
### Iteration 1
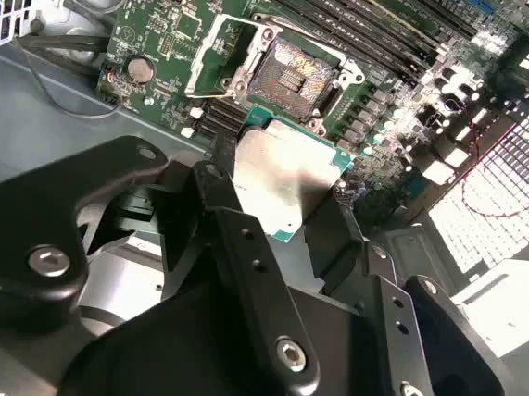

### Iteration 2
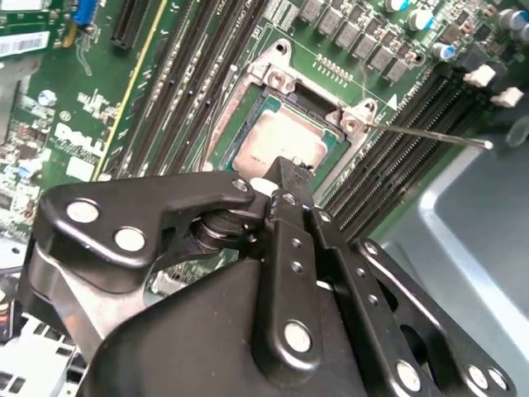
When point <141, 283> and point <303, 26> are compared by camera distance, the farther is point <303, 26>.
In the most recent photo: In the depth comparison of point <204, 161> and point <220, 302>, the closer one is point <220, 302>.
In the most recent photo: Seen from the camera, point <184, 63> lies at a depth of 6 in.
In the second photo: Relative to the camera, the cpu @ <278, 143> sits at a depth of 7 in.
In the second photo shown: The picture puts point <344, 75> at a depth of 7 in.
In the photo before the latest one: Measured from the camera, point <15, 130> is 9 in away.
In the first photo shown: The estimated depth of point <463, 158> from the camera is 12 in.
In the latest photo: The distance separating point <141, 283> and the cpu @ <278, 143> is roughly 5 in.
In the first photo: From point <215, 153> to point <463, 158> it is 10 in.
